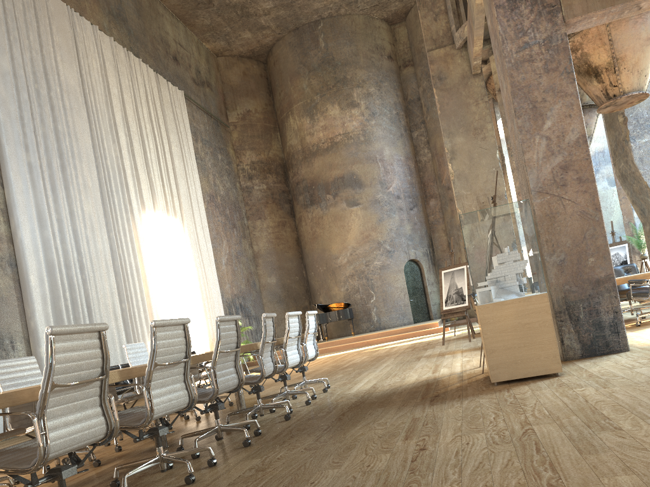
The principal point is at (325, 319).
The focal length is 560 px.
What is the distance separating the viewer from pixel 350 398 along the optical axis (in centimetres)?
587

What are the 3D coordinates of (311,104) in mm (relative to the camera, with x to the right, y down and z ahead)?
(-466, -7675, 19994)

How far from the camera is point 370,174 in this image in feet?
64.4

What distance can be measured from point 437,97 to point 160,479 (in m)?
11.4

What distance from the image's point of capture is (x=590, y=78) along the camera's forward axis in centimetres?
959

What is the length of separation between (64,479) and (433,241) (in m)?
19.3

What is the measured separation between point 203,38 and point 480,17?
41.8 ft

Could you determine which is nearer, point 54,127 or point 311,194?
point 54,127

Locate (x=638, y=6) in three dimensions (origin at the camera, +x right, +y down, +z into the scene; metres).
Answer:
(3.09, -3.08, 5.49)

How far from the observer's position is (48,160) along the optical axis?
10.5 meters

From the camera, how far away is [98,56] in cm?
1285

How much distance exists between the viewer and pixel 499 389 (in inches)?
184

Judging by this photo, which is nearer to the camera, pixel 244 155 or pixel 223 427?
pixel 223 427

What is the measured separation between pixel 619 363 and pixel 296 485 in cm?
335

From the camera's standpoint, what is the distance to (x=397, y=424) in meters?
4.01

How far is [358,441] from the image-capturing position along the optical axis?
3.69 m

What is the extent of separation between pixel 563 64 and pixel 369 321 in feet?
47.1

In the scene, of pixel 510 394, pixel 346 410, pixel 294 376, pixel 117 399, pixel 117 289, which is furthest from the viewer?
pixel 117 289

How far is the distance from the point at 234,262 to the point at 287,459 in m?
15.8

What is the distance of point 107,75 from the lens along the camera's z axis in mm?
13042

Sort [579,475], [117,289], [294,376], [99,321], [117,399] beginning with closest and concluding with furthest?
[579,475], [117,399], [294,376], [99,321], [117,289]

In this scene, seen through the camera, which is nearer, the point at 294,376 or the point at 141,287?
the point at 294,376

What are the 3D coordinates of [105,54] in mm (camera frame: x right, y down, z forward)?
(-5174, -6250, 13161)
